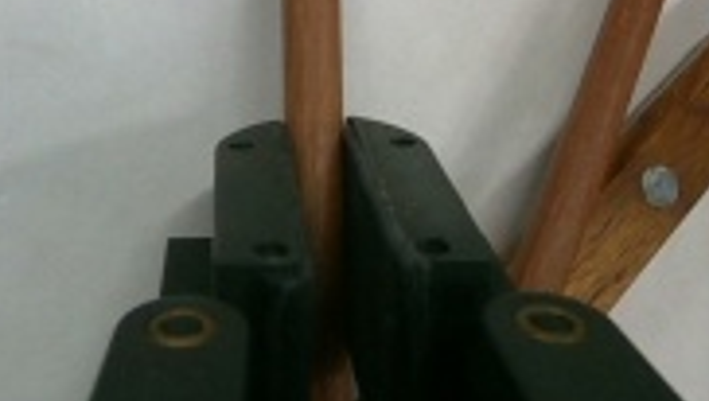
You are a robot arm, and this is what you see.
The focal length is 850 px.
point x=422, y=36 depth value	12.7 centimeters
point x=703, y=75 distance from lens	13.2 centimeters
3D distance between point x=364, y=208 and point x=492, y=149	4.8 centimeters
point x=364, y=208 or point x=477, y=126 nearer camera	Point x=364, y=208
